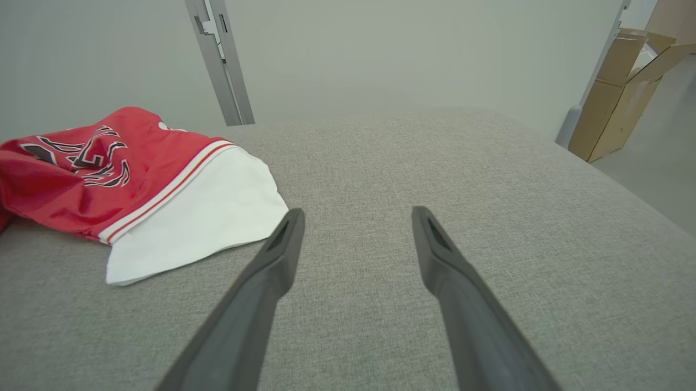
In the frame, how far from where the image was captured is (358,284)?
7.29 inches

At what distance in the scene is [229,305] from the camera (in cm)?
6.7

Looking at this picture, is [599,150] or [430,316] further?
[599,150]

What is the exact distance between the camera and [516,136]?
1.216 feet

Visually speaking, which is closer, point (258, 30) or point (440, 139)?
point (440, 139)

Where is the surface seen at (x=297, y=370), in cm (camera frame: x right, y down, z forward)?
(-2.7, 9.9, 14.8)

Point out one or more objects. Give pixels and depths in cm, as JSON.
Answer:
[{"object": "garment", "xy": [109, 168], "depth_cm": 27.7}]

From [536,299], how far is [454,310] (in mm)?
148

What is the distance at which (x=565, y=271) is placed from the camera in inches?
7.48

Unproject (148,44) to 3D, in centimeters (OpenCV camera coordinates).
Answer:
(-44.5, -33.6, 58.5)

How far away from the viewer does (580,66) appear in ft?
2.389

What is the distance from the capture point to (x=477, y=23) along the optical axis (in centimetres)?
63.6

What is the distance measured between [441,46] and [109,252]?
748 millimetres

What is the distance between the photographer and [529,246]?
208mm

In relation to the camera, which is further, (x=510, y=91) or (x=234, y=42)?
(x=510, y=91)

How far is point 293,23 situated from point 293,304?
627mm

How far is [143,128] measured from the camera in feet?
1.094

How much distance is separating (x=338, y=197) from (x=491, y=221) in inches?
5.36
